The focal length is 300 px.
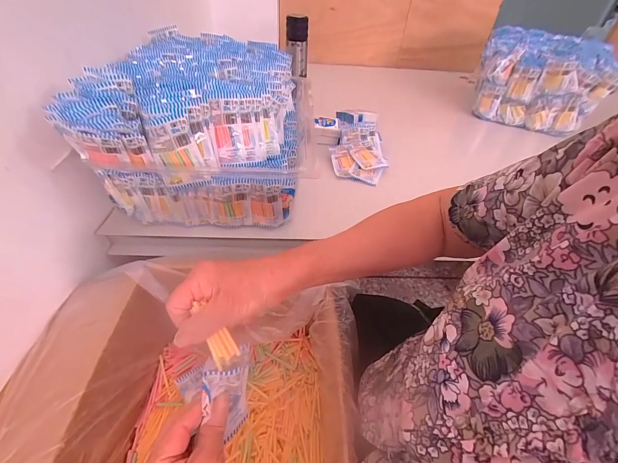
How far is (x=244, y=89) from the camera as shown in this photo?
451 mm

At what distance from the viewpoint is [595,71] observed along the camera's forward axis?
29.52 inches

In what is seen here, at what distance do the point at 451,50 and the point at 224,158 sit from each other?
1391 mm

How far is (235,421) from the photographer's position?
0.30 metres

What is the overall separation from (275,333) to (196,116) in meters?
0.31

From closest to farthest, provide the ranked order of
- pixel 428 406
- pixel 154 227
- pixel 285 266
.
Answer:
pixel 428 406 < pixel 285 266 < pixel 154 227

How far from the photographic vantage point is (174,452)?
0.785 ft

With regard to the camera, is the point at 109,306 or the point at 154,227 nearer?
the point at 109,306

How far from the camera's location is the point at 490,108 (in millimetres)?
905

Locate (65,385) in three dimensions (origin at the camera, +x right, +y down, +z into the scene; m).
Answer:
(-0.248, 0.157, 0.301)

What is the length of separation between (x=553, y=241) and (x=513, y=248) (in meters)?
0.04

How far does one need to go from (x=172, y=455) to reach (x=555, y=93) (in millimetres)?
1113

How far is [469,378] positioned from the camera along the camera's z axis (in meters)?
0.22

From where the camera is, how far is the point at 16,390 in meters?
0.32

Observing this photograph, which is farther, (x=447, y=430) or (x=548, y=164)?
(x=548, y=164)

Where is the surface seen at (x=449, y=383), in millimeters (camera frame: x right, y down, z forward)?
(107, 116, 227)

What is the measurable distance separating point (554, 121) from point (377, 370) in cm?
91.4

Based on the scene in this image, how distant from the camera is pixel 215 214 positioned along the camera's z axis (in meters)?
0.48

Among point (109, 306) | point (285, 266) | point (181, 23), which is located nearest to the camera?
point (285, 266)

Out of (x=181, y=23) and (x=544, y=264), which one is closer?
(x=544, y=264)

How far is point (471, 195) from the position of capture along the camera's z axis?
301 millimetres

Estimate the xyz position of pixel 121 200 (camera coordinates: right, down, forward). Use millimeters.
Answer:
(-286, -48, 453)

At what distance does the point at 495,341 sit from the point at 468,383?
37 millimetres
